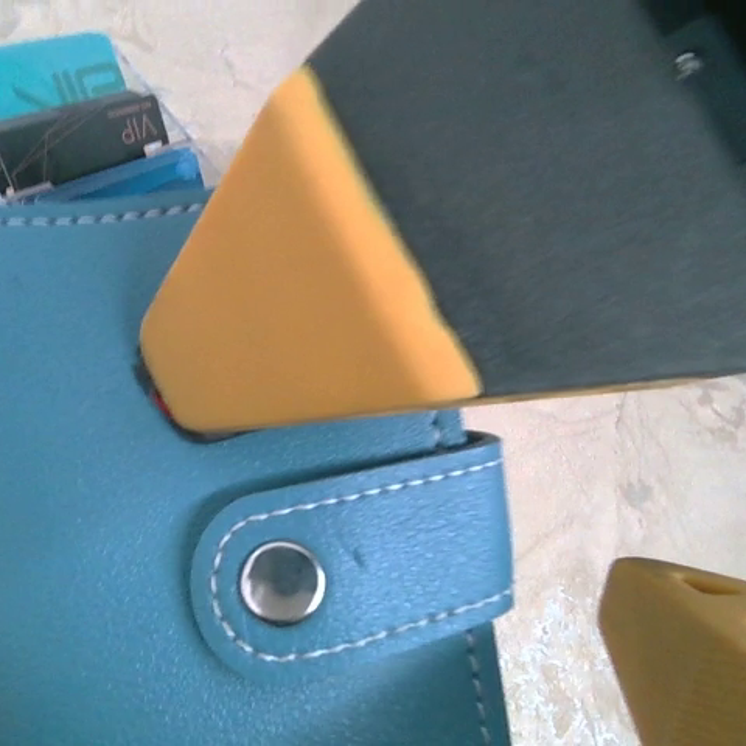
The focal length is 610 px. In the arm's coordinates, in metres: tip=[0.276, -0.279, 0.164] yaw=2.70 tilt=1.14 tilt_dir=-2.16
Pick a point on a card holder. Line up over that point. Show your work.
Card holder: pixel (42, 468)
Where the gripper would land: (303, 590)
Offset right in the picture ≈ -0.039 m
Offset up in the picture ≈ 0.003 m
Picture right, in the arm's axes = (cos(yaw), sin(yaw)) = (cos(2.70), sin(2.70)) = (-0.904, 0.427)
Picture up, in the arm's axes = (-sin(yaw), cos(yaw)) = (-0.427, -0.904)
Move = offset right · picture right + offset up · picture up = -0.039 · (-0.904, 0.427) + 0.003 · (-0.427, -0.904) = (0.034, -0.019) m
Goal = tip + move = (0.276, -0.279) + (0.034, -0.019) = (0.310, -0.298) m
Length of the move = √(0.034² + (-0.019)²) = 0.039 m
Already lined up (within 0.02 m)? 0.039 ≥ 0.02, so no
